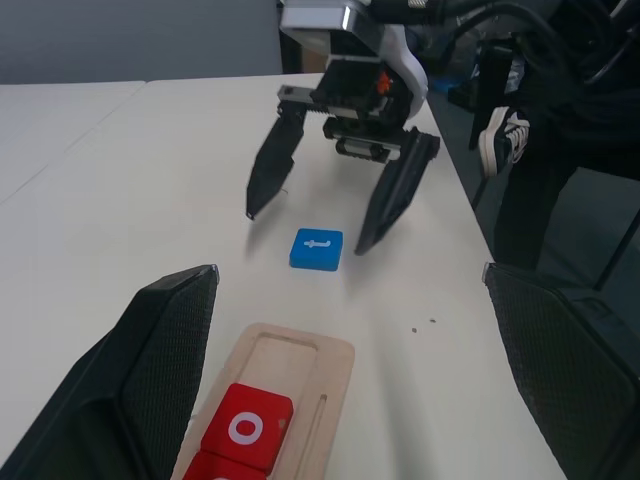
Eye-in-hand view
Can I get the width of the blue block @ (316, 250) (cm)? 3.2 centimeters
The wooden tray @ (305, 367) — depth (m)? 0.195 meters
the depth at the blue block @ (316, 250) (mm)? 259 millimeters
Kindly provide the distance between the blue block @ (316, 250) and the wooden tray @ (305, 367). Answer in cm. 8.5 centimeters
